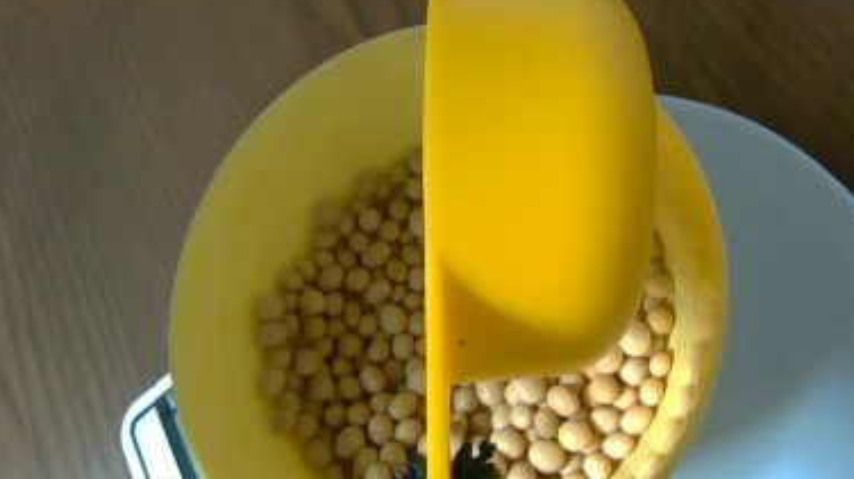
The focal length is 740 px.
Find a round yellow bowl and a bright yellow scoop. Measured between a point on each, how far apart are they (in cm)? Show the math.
Round yellow bowl: pixel (337, 125), depth ≈ 18.2 cm
Bright yellow scoop: pixel (539, 112), depth ≈ 10.0 cm
Difference across the image ≈ 3.9 cm
Depth difference = 18.2 - 10.0 = 8.2 cm
Distance = √(difference across the image² + depth difference²) = √(3.9² + 8.2²) = 9.1 cm
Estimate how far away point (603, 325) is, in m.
0.102
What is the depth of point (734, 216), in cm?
17.0
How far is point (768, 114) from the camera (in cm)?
21.2
